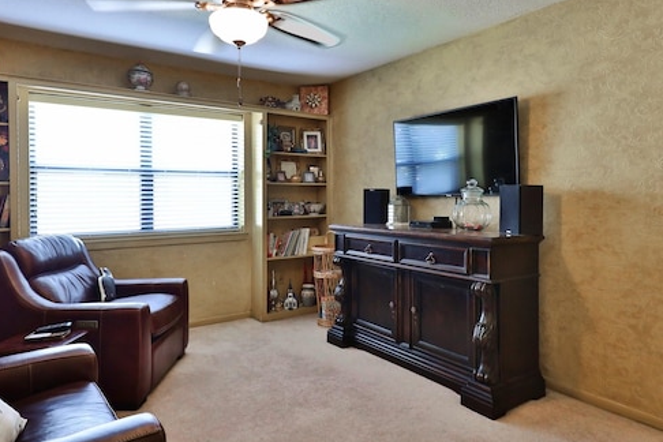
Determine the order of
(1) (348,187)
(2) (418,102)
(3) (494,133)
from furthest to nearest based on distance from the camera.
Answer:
(1) (348,187), (2) (418,102), (3) (494,133)

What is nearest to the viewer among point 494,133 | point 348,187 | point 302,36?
point 302,36

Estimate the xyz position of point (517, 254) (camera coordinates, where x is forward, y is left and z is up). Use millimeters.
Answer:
(2703, -1129, -198)

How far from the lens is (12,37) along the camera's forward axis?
3.12 meters

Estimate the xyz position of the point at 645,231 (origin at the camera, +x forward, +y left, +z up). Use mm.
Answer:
(2414, -1689, -50)

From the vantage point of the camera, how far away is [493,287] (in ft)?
8.41

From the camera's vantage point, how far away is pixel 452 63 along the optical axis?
338 cm

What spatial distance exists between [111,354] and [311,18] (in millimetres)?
2448

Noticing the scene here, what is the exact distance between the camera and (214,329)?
13.2ft

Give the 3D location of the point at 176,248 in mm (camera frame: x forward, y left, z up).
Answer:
(4004, 1451, -257)

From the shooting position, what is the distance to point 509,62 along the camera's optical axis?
300cm

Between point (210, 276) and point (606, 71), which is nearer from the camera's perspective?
point (606, 71)

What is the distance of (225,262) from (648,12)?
370 cm

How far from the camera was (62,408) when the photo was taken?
156 cm

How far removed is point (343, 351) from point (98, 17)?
9.87 feet

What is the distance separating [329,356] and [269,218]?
1.60m

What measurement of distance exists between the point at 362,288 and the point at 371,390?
939mm

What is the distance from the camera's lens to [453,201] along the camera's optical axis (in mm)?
3474

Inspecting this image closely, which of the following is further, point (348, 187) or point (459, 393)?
point (348, 187)

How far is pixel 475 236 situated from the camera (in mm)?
2597

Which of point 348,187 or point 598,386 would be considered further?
point 348,187

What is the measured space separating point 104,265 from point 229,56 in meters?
2.09

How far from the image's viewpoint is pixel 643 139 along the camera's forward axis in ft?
7.86
